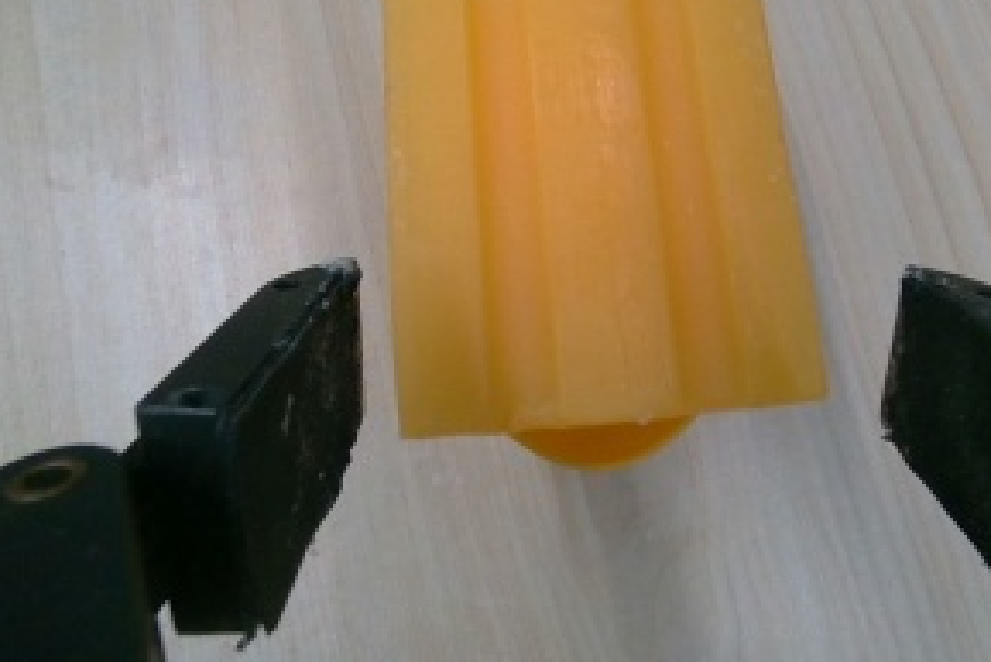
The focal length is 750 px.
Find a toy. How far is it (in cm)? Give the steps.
Pixel: (594, 149)
Edges: (389, 168), (787, 153)
Span in the image = sqrt((787 - 389)^2 + (168 - 153)^2) = 398 px
True span: about 7.0 cm
Distance = focal length * true span / span in the image = 750 * 7.0 / 398 = 13.2 cm
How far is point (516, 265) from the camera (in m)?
0.125
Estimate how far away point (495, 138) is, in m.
0.130
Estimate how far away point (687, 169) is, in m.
0.131
